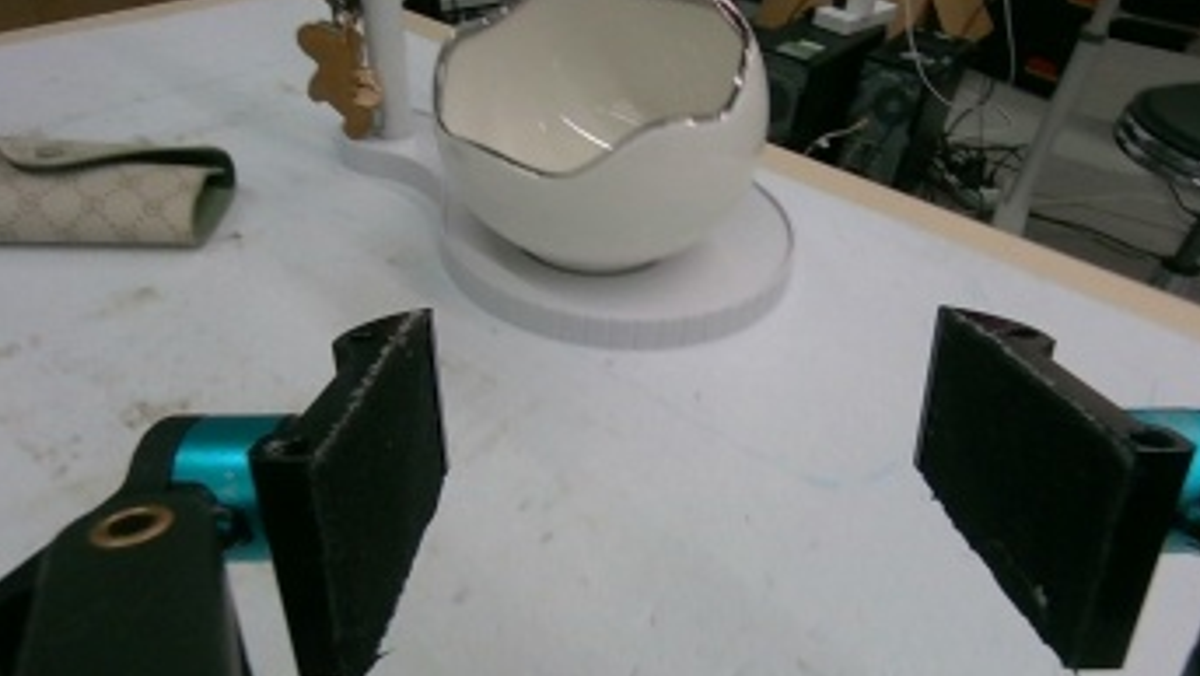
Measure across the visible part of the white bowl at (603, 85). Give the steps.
True size ≈ 12.4 cm
Edges: (439, 127), (764, 127)
Size in the image = 764 - 439 = 325 px
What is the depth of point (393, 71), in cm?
38.7
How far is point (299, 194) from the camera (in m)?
0.379
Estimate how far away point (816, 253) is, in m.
0.375
